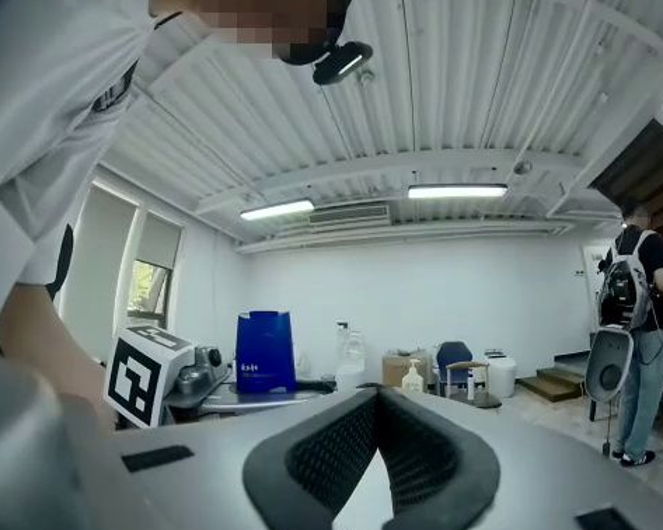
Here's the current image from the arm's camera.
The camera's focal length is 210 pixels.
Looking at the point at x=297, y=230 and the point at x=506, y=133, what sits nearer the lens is the point at x=506, y=133.
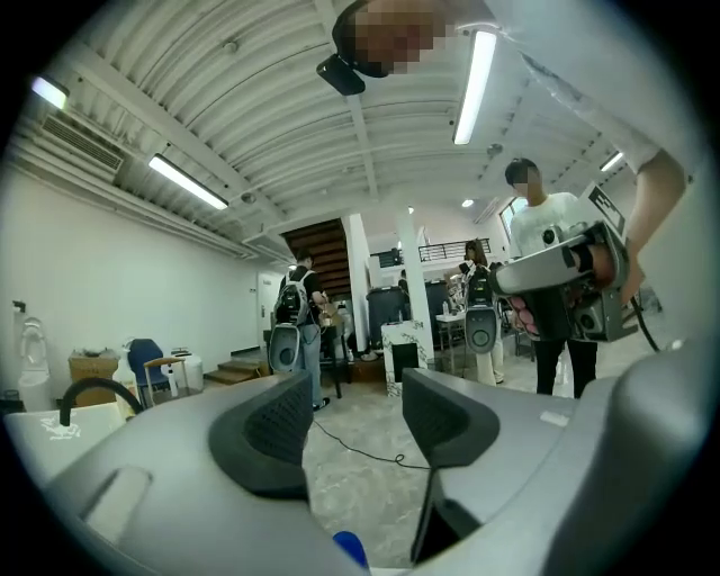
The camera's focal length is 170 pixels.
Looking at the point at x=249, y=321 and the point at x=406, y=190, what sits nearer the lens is the point at x=406, y=190.
